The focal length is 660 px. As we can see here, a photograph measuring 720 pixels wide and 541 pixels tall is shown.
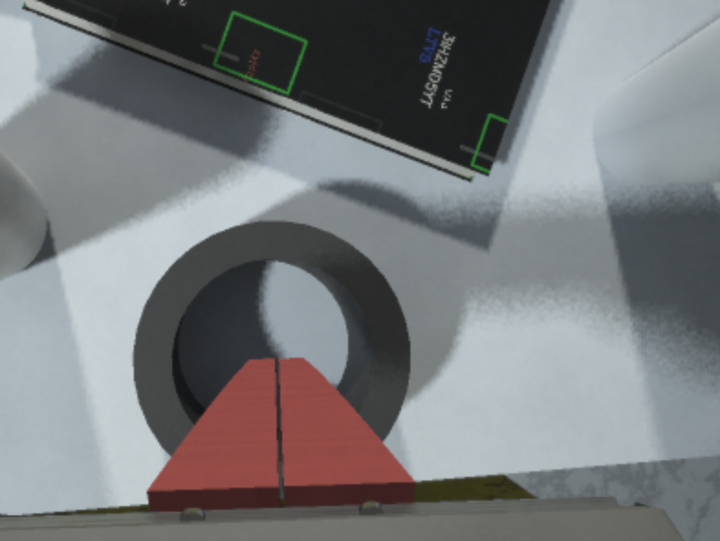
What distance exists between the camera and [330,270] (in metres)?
0.246

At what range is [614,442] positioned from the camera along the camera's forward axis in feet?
1.068

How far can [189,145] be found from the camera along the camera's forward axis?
0.921 feet

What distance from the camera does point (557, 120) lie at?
0.319 m

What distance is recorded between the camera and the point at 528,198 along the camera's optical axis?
1.036 ft

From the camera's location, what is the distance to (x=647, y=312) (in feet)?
1.080

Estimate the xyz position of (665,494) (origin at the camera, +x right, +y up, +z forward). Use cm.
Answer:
(59.1, -43.9, 136.7)

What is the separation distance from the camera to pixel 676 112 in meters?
0.259

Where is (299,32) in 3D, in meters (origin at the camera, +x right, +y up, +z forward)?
(-0.026, 0.099, 0.272)

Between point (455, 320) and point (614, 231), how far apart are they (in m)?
0.087

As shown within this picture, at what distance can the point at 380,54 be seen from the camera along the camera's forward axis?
0.279m

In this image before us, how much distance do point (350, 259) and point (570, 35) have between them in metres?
0.162

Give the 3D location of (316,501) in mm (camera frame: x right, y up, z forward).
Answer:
(-9, -46, 130)

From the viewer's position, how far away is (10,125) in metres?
0.263
